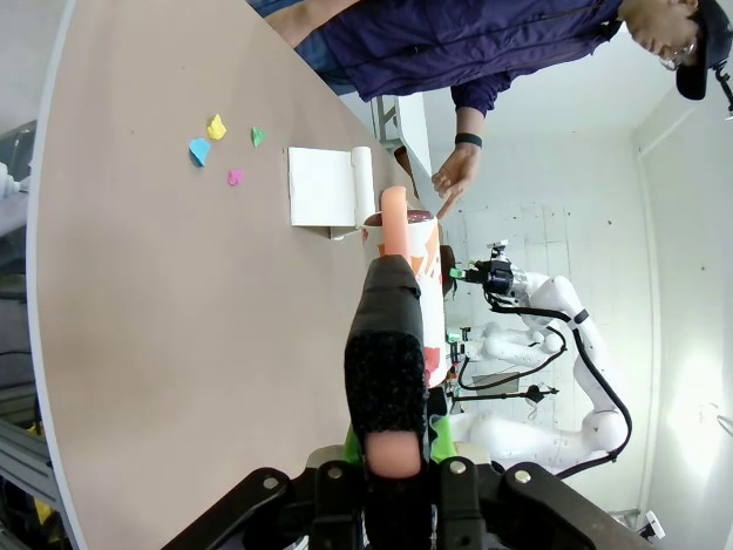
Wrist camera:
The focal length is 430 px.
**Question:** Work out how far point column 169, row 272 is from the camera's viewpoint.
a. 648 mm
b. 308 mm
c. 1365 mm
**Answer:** b.

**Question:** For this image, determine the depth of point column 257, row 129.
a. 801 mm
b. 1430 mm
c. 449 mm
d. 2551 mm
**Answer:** c.

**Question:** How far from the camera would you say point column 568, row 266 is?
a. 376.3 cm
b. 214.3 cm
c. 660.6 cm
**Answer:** a.

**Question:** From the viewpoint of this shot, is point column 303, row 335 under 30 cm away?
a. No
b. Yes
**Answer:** a.

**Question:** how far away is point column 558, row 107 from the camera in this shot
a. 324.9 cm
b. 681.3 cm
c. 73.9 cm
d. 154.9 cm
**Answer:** a.

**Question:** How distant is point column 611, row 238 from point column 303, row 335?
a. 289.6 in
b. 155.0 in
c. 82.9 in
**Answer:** b.

